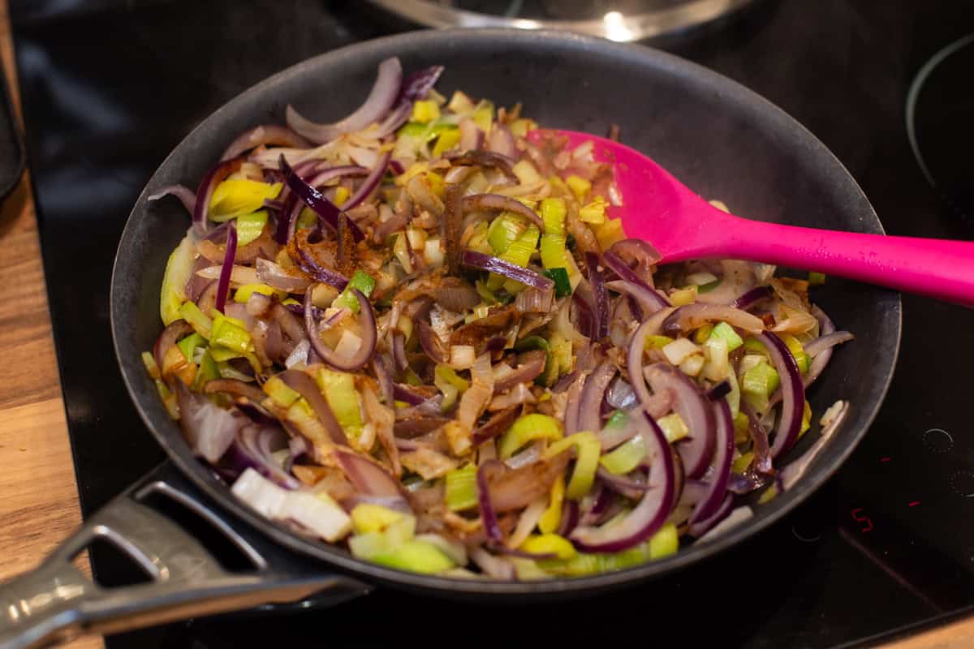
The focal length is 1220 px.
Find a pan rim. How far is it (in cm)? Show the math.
Location: (560, 583)
Endpoints: (133, 401), (881, 233)
Apparent size = √((881 - 133)² + (401 - 233)²) = 767 px
Physical size ≈ 25.5 cm
Distance from the camera = focal length · physical size / apparent size = 1220 · 25.5 / 767 = 40.6 cm
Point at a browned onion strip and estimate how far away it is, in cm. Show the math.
Location: (500, 206)
Endpoints: (463, 198), (540, 217)
Apparent size = √((540 - 463)² + (217 - 198)²) = 79 px
Physical size ≈ 3.3 cm
Distance from the camera = focal length · physical size / apparent size = 1220 · 3.3 / 79 = 51.0 cm
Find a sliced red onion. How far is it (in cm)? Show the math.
Location: (647, 504)
Endpoints: (609, 551), (668, 444)
Apparent size = √((668 - 609)² + (551 - 444)²) = 122 px
Physical size ≈ 4.3 cm
Distance from the camera = focal length · physical size / apparent size = 1220 · 4.3 / 122 = 43.0 cm
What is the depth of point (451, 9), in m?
0.66
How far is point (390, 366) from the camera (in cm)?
48.2
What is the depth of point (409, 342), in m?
0.49
